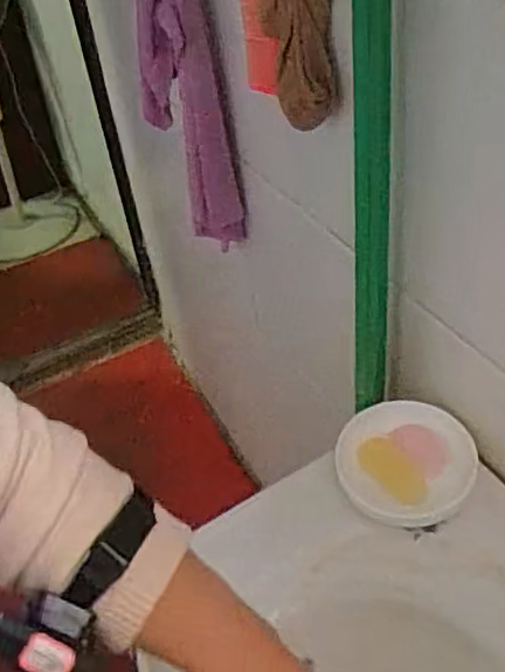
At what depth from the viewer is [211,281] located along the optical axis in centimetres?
193.9

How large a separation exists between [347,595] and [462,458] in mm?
161

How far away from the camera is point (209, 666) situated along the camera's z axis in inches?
17.08

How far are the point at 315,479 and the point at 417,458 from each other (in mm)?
99

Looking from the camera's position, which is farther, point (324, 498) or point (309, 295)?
point (309, 295)

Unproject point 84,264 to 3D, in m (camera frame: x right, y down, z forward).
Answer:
(-0.645, -0.279, 2.609)

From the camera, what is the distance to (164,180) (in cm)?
181.2

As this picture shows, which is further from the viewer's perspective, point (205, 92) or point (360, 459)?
point (205, 92)

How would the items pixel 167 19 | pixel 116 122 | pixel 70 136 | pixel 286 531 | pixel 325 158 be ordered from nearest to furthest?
pixel 286 531 < pixel 167 19 < pixel 325 158 < pixel 116 122 < pixel 70 136

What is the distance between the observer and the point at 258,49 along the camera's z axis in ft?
2.172

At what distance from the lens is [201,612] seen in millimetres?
435

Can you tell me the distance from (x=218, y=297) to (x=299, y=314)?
0.790ft

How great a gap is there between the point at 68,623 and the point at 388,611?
29.4 cm

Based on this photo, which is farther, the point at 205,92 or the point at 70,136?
the point at 70,136

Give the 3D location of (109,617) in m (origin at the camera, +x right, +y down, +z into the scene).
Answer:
(-0.082, 0.158, 0.414)

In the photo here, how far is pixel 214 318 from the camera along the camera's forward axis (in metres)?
1.958

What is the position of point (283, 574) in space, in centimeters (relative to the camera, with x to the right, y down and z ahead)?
(2.7, 20.4, 62.6)

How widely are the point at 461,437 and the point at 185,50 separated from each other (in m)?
0.557

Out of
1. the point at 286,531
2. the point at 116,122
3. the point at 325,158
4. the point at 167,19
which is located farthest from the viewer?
the point at 116,122

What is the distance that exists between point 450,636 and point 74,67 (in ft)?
7.379

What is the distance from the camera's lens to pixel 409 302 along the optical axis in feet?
2.197

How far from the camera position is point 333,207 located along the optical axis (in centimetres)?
93.4

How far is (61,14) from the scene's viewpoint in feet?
7.203
